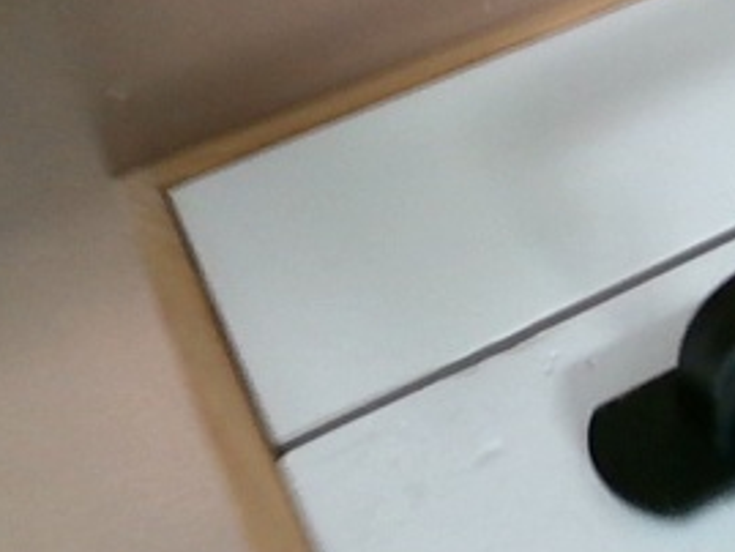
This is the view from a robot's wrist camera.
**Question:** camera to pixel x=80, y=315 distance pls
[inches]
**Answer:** approx. 12.6 inches

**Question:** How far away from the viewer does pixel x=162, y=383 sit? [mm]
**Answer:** approx. 350 millimetres

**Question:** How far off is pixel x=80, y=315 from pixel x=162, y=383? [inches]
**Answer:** approx. 1.6 inches

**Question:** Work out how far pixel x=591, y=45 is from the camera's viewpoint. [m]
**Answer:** approx. 0.309 metres

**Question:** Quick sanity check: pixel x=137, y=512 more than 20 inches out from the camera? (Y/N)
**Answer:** N

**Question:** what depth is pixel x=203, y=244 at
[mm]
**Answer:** approx. 279 millimetres

